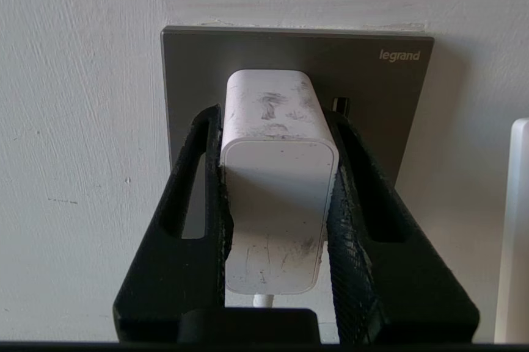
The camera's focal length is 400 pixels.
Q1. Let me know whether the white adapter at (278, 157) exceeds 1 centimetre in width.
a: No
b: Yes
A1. b

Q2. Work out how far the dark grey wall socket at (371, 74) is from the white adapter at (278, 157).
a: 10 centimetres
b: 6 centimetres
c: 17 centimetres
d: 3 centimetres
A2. b

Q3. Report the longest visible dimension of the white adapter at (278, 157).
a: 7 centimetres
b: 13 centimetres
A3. a

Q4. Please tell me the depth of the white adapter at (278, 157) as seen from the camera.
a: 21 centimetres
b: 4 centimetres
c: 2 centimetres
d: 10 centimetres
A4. d

